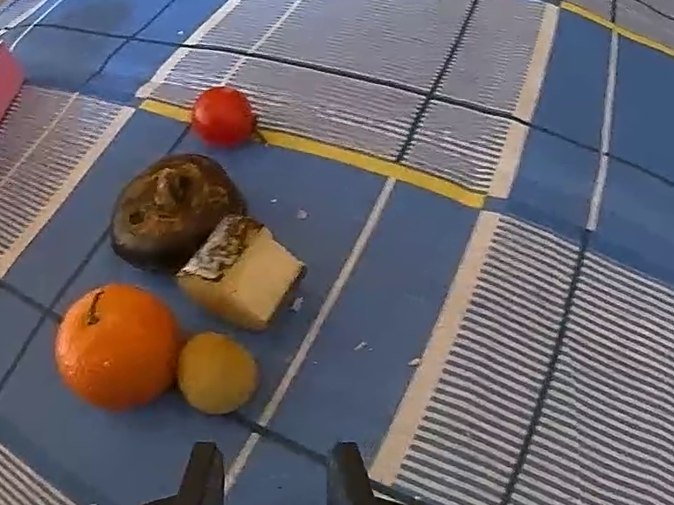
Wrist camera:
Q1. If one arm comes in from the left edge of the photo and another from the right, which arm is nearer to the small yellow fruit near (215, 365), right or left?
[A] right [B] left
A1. [B]

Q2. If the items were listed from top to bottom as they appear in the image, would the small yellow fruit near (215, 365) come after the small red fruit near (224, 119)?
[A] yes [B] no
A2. [A]

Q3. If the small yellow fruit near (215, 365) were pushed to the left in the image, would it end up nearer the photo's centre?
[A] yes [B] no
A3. [B]

